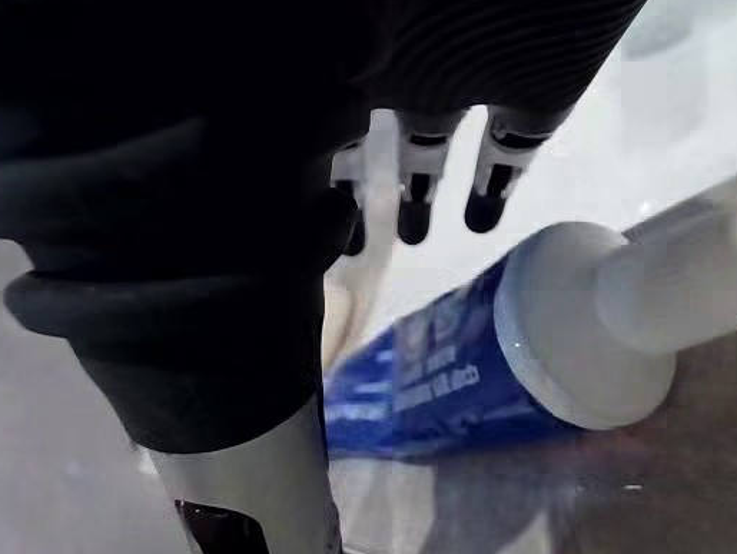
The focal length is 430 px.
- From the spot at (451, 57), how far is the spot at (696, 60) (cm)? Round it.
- 30 cm.
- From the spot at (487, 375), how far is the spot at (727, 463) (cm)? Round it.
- 7 cm.
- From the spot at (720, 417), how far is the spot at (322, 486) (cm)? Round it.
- 12 cm.
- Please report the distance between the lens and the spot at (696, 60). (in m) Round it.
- 0.27 m.
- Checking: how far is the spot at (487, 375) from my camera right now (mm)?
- 128 mm.
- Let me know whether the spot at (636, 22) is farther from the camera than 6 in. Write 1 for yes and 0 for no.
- 1
